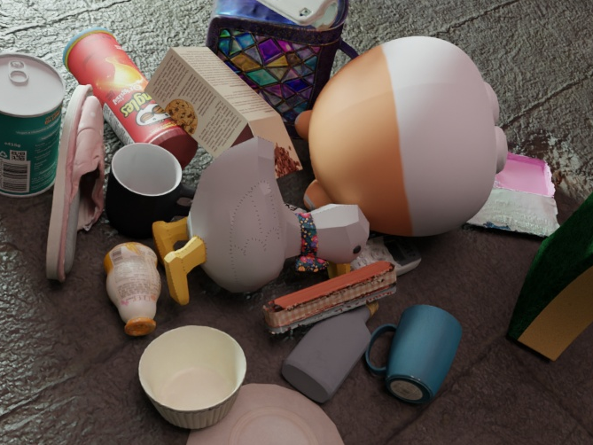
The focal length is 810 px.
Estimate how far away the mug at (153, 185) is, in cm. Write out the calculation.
Opposite edges: (147, 143), (147, 238)
Actual span across the line of sight ≈ 11.9 cm
Span in the image = 238 - 143 = 95 px
Depth = focal length * actual span / span in the image = 810 * 11.9 / 95 = 101.5 cm
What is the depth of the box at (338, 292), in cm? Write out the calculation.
Opposite edges: (265, 321), (396, 274)
Actual span across the line of sight ≈ 17.3 cm
Span in the image = sqrt((396 - 265)^2 + (321 - 274)^2) = 139 px
Depth = focal length * actual span / span in the image = 810 * 17.3 / 139 = 100.8 cm
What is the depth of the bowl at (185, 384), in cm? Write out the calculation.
Opposite edges: (138, 376), (245, 376)
Actual span across the line of sight ≈ 11.9 cm
Span in the image = 245 - 138 = 107 px
Depth = focal length * actual span / span in the image = 810 * 11.9 / 107 = 90.1 cm
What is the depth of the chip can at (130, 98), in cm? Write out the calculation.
Opposite edges: (78, 33), (183, 168)
Actual span across the line of sight ≈ 22.9 cm
Span in the image = sqrt((183 - 78)^2 + (168 - 33)^2) = 171 px
Depth = focal length * actual span / span in the image = 810 * 22.9 / 171 = 108.5 cm
